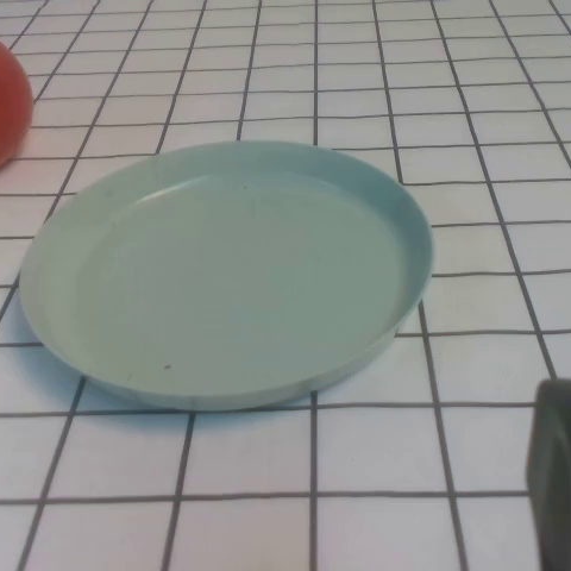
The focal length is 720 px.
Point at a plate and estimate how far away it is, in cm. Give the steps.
Pixel: (226, 276)
Endpoints: (20, 276), (428, 276)
Span in the image = 428 − 20 = 408 px
Actual span ≈ 18.7 cm
Distance from the camera = focal length × actual span ÷ span in the image = 720 × 18.7 ÷ 408 = 33.0 cm
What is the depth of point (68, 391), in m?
0.306
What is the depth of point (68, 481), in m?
0.271
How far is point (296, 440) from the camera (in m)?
0.279
